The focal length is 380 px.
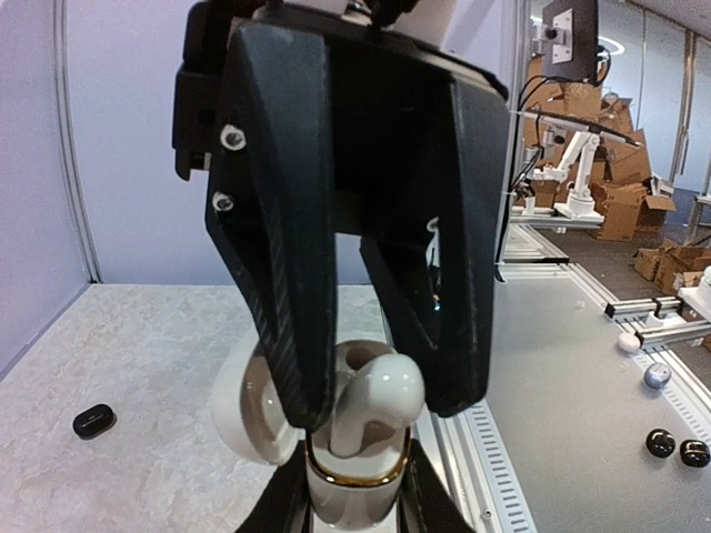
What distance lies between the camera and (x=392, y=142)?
0.347 feet

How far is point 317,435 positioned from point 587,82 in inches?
29.76

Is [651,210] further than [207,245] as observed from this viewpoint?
Yes

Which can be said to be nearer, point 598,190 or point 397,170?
point 397,170

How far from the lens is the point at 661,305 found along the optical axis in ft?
2.223

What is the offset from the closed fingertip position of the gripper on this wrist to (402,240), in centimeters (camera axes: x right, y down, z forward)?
(1.6, -5.9, 2.5)

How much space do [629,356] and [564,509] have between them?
1.232 feet

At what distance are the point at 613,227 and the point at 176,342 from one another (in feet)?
13.587

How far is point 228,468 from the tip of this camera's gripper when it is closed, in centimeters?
39.1

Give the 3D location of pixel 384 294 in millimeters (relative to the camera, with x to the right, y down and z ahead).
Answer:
(9, 10, 108)

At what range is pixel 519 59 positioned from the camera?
665 millimetres

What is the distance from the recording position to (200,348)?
0.604 metres

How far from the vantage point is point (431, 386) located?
7.6 centimetres

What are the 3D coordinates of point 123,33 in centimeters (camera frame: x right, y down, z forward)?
(-49.8, -49.6, 61.8)

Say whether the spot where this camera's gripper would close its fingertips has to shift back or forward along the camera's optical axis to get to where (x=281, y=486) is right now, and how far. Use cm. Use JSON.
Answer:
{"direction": "back", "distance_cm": 2.4}

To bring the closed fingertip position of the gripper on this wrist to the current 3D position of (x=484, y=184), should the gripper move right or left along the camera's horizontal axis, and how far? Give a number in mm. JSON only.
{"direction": "right", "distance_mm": 29}

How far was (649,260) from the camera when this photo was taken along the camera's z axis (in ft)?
8.433

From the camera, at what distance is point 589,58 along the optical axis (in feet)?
1.760

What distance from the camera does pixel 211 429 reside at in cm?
44.9

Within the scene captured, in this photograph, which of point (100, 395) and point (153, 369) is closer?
point (100, 395)

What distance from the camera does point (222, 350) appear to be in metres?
0.605

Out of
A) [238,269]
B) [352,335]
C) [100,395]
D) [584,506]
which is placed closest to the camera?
[238,269]

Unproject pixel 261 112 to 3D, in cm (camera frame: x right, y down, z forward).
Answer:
(-1.6, -2.7, 6.4)

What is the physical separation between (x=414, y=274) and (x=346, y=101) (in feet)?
0.169

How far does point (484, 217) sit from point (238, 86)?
5.8 centimetres

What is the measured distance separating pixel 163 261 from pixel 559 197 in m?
1.354

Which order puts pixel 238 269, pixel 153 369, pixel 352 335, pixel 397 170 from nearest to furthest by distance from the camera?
1. pixel 238 269
2. pixel 397 170
3. pixel 153 369
4. pixel 352 335
